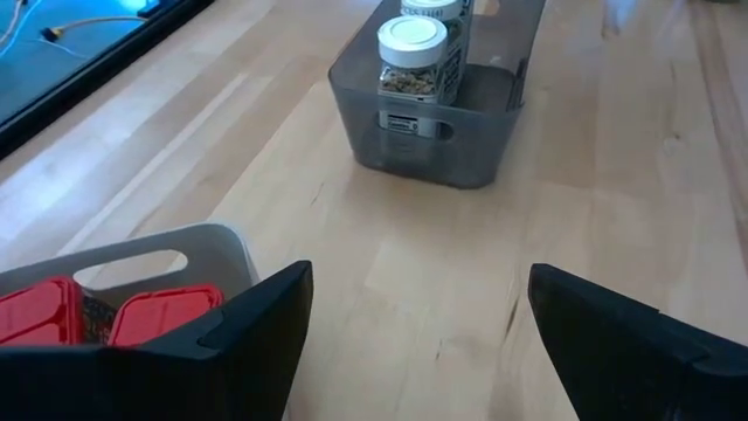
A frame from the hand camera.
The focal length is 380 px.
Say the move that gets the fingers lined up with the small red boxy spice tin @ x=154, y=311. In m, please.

Before approaching the small red boxy spice tin @ x=154, y=311, the arm must first move 0.104 meters to the left and 0.037 meters down.

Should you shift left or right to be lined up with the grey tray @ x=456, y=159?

The grey tray is positioned to the gripper's right.

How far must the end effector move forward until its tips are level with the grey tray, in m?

Along the gripper's pointing direction, the grey tray lies ahead of the fingertips by 0.178 meters.

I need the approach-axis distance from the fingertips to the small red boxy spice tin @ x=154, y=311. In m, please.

The approach-axis offset between the TCP and the small red boxy spice tin @ x=154, y=311 is 0.037 meters.

